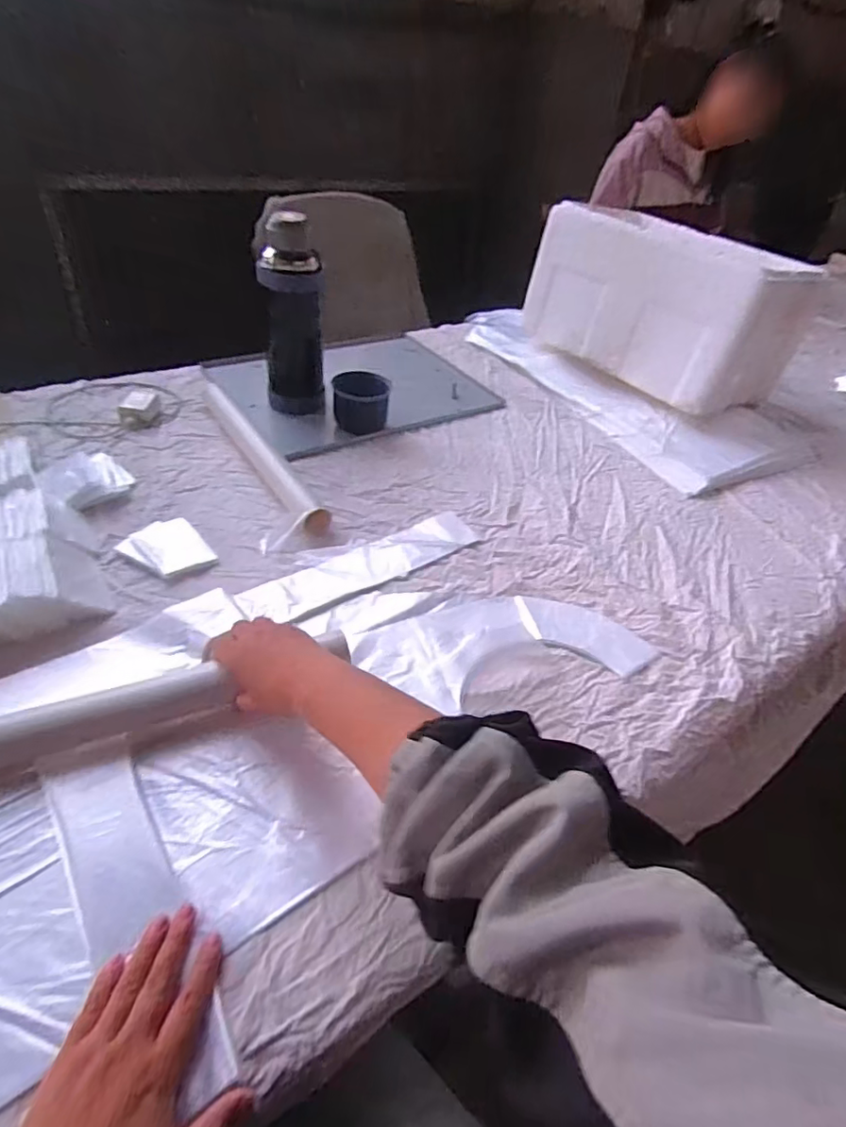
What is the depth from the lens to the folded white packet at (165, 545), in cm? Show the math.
Edge pixels: (113, 547), (217, 561)
Physical size across the view ≈ 11.9 cm
Apparent size = √((217 − 113)² + (561 − 547)²) = 105 px
Focal length ≈ 580 px
Depth = focal length × physical size ÷ apparent size = 580 × 11.9 ÷ 105 = 65.7 cm
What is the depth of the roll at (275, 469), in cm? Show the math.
Edge pixels: (205, 388), (328, 533)
Physical size across the view ≈ 26.4 cm
Apparent size = √((328 − 205)² + (533 − 388)²) = 190 px
Depth = focal length × physical size ÷ apparent size = 580 × 26.4 ÷ 190 = 80.6 cm
